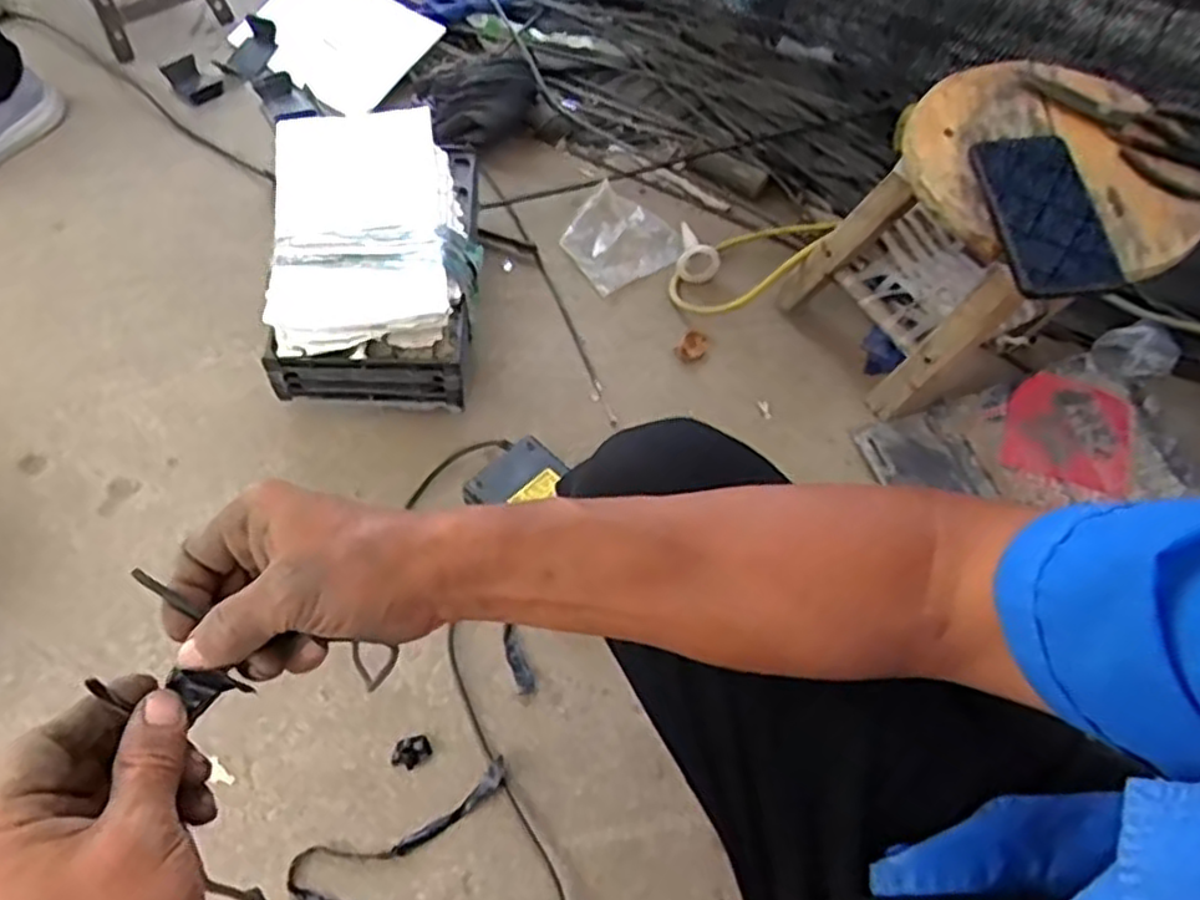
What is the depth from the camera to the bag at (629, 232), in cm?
97.4
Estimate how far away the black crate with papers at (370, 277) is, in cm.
86.8
